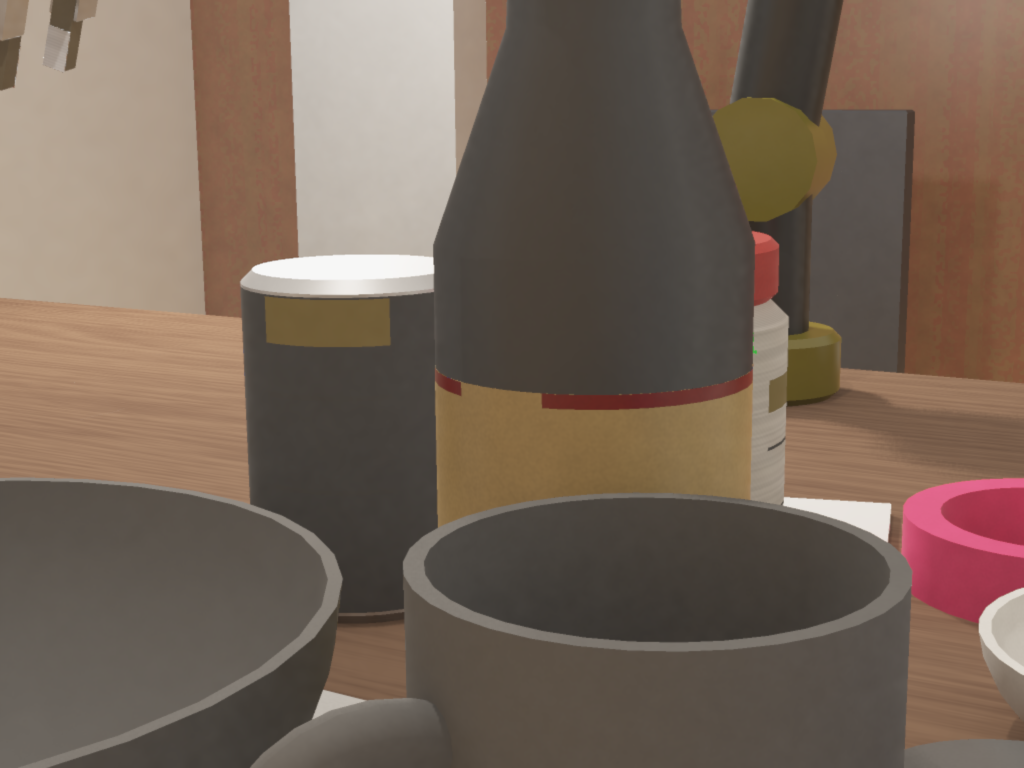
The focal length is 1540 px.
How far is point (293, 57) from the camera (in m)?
1.747
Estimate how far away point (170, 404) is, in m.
0.821
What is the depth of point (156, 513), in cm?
38.7
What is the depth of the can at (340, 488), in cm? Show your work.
Physical size ≈ 12.1 cm
Endpoints: (336, 256), (343, 623)
Apparent size = √((343 − 336)² + (623 − 256)²) = 367 px
Distance = focal length × physical size ÷ apparent size = 1540 × 12.1 ÷ 367 = 50.8 cm
